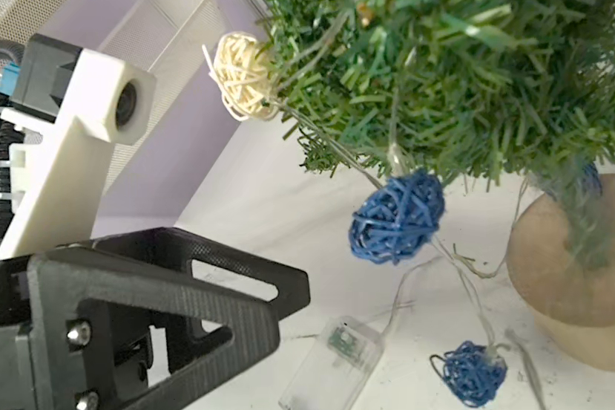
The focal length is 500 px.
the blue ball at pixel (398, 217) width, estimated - 0.023m.
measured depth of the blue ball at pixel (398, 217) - 0.166m.
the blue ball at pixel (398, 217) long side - 0.036m.
